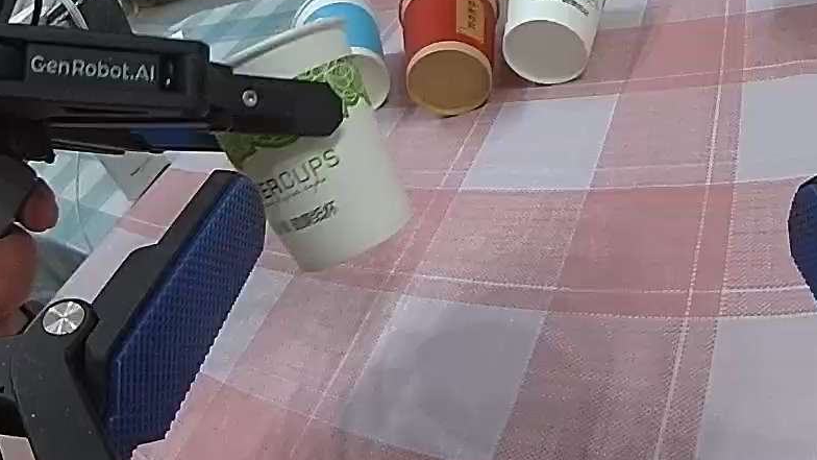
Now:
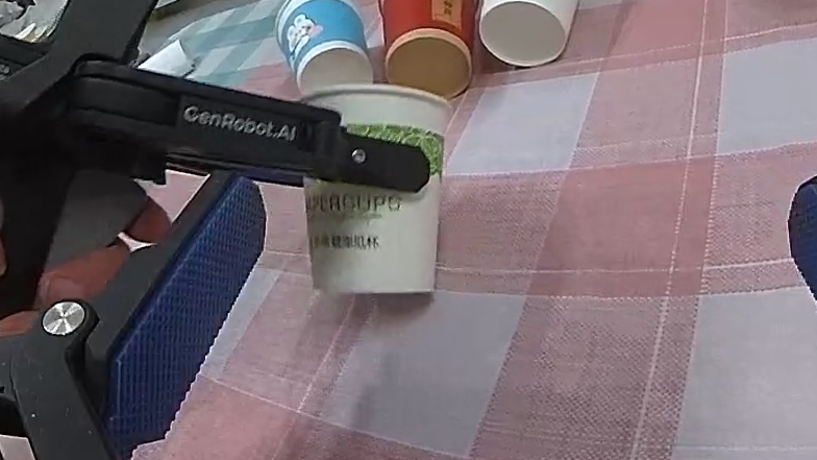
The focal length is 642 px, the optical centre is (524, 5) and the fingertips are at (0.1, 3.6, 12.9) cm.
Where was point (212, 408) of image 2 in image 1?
[216, 410]
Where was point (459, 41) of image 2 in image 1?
[480, 55]
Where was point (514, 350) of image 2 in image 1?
[534, 364]
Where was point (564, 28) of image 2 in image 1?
[586, 49]
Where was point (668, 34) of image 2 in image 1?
[688, 60]
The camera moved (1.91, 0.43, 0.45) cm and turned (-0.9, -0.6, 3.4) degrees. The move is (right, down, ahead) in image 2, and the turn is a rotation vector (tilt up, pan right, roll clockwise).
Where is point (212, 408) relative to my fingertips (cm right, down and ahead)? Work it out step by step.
Match in image 1: (216, 410)
Lens distortion: too large to triangulate
Estimated depth ≈ 23.9 cm
Right of the camera ≈ -15.2 cm
Down from the camera ≈ 19.6 cm
From the fingertips = (right, down, depth) − fingertips = (-15.2, 19.6, 23.9) − (0.1, 3.6, 12.9) = (-15.3, 16.0, 11.0) cm
If I closed now, would that point be between the fingertips? no
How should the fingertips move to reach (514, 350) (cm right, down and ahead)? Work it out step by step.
Match in image 1: (534, 364)
Lens distortion: too large to triangulate
Estimated depth ≈ 22.7 cm
Right of the camera ≈ -0.4 cm
Down from the camera ≈ 13.6 cm
From the fingertips = (right, down, depth) − fingertips = (-0.4, 13.6, 22.7) − (0.1, 3.6, 12.9) = (-0.5, 10.0, 9.8) cm
If I closed now, would that point be between the fingertips? no
